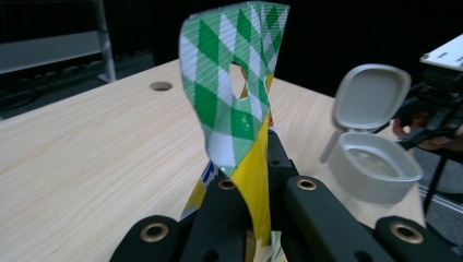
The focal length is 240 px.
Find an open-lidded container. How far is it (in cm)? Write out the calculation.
Position in the image: (361, 175)
Opposite edges: (359, 67), (376, 202)
Span in pixels = sqrt((376 - 359)^2 + (202 - 67)^2) = 136 px
Actual span ≈ 14.1 cm
Depth = focal length * actual span / span in pixels = 240 * 14.1 / 136 = 24.9 cm
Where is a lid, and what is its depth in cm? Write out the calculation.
Position in the image: (374, 88)
Opposite edges: (337, 91), (402, 102)
Span in pixels = sqrt((402 - 337)^2 + (102 - 91)^2) = 66 px
Actual span ≈ 7.6 cm
Depth = focal length * actual span / span in pixels = 240 * 7.6 / 66 = 27.6 cm
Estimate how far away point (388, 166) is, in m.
0.269
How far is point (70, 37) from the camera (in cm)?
161.8
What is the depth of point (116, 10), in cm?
214.9
